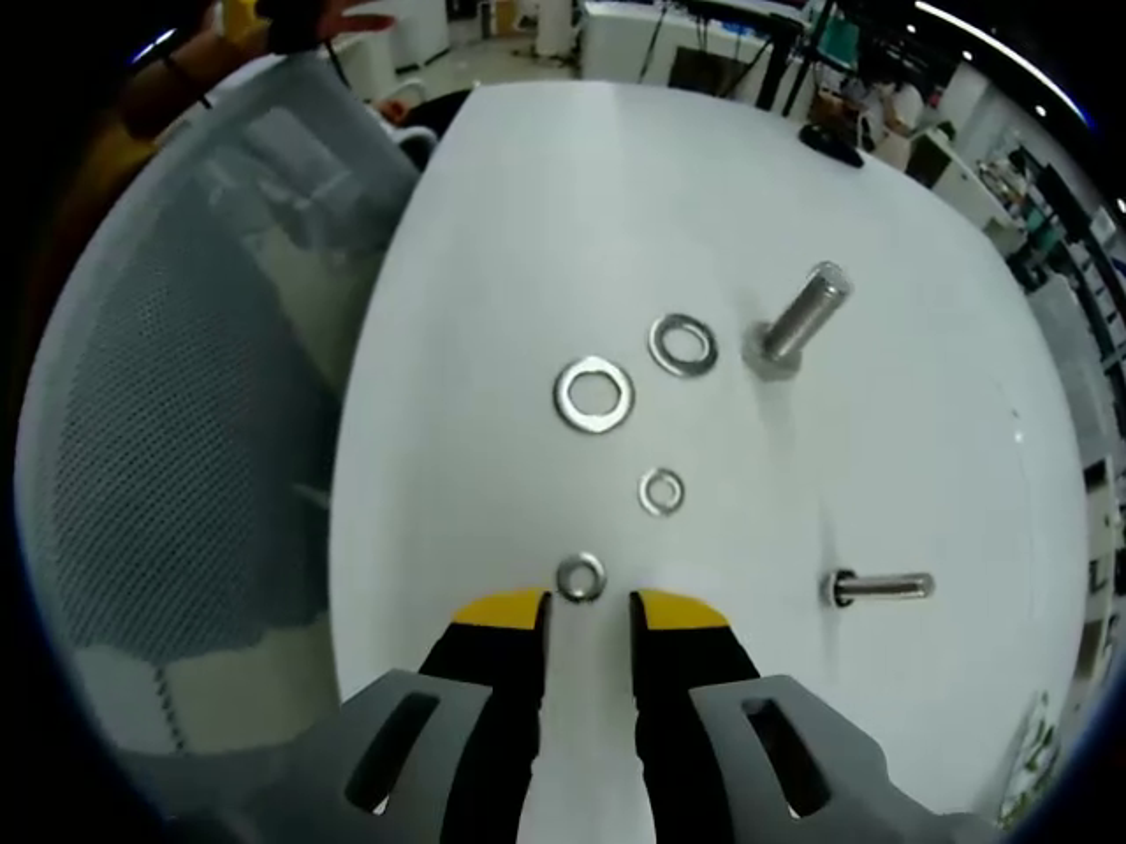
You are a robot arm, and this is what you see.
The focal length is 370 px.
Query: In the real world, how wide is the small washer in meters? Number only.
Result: 0.019
